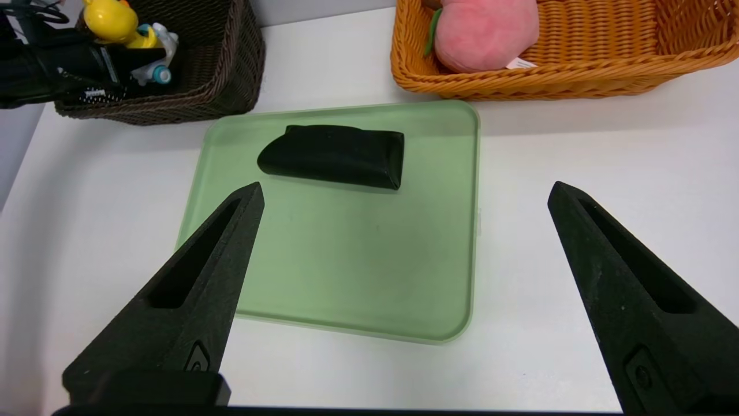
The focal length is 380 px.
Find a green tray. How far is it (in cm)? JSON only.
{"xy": [362, 260], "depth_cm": 42.0}
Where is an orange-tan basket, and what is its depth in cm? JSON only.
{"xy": [616, 45], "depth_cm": 39.6}
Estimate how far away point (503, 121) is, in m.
0.42
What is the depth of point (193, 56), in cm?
59.9
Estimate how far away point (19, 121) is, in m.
0.68
